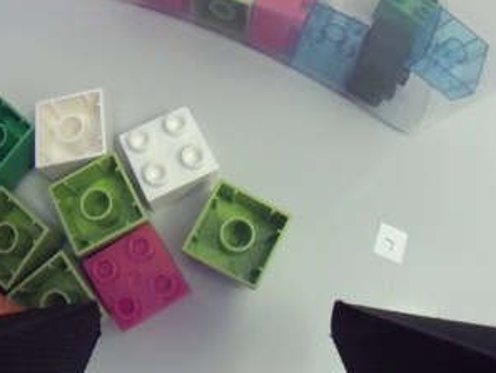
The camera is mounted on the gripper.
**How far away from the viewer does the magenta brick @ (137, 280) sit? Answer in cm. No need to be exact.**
14 cm

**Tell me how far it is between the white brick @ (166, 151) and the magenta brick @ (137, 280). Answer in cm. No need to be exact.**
5 cm

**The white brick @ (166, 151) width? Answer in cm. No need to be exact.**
3 cm

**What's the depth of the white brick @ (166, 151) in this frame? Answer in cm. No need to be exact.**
15 cm

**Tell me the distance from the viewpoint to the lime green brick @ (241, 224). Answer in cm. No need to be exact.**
15 cm

